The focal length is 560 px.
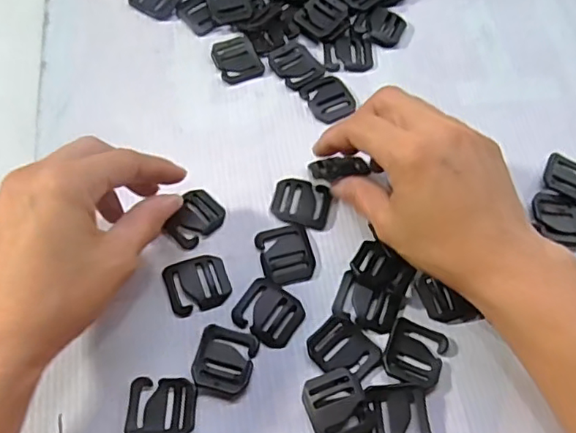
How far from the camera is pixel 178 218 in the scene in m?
0.332

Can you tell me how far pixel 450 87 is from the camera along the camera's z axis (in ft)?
1.298

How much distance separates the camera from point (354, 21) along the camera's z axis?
41.6cm

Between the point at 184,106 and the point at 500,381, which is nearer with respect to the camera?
the point at 500,381

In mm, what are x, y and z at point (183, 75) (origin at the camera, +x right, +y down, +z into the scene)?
(-73, -97, 391)

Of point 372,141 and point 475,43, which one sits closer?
point 372,141

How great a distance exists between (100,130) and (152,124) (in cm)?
3.4

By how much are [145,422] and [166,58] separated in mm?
248

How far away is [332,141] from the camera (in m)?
0.317

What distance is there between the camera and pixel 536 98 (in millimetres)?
395

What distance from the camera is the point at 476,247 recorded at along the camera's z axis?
26.7 centimetres

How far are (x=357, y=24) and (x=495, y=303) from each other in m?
0.239

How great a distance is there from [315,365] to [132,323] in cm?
10.3

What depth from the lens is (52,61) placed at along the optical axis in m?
0.392

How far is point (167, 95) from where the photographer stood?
38.1 centimetres

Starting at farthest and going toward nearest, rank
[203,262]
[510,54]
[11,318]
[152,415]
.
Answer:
[510,54] → [203,262] → [152,415] → [11,318]

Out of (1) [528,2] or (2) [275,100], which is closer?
(2) [275,100]

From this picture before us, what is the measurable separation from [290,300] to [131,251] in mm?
95

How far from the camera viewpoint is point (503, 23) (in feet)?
1.421

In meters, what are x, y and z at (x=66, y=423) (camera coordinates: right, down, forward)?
(-0.112, 0.104, 0.271)

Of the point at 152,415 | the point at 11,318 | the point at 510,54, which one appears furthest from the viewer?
the point at 510,54

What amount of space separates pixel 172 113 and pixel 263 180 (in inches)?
3.16

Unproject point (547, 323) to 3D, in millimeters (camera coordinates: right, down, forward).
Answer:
(117, 48, 254)
